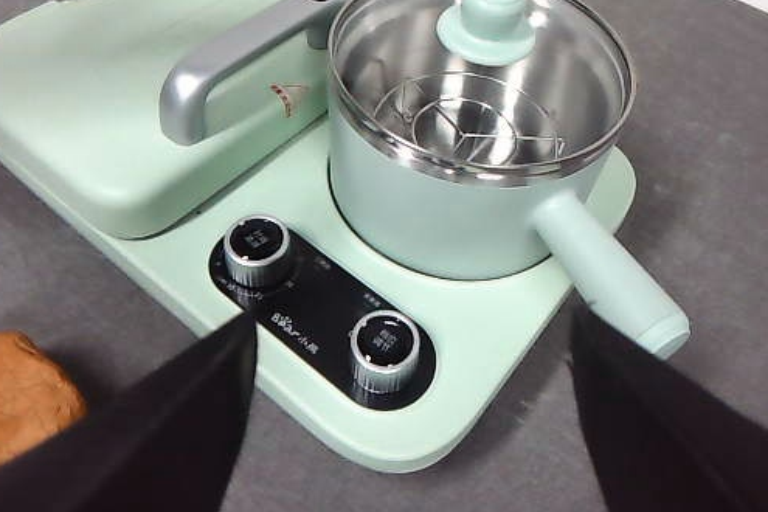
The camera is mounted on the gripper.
Query: Check whether the griddle cover near (x=286, y=98) lies right of the TCP.
Result: no
Query: How far forward along the tool axis does the griddle cover near (x=286, y=98) sit relative to the gripper's fingertips?
Result: Still 0.294 m.
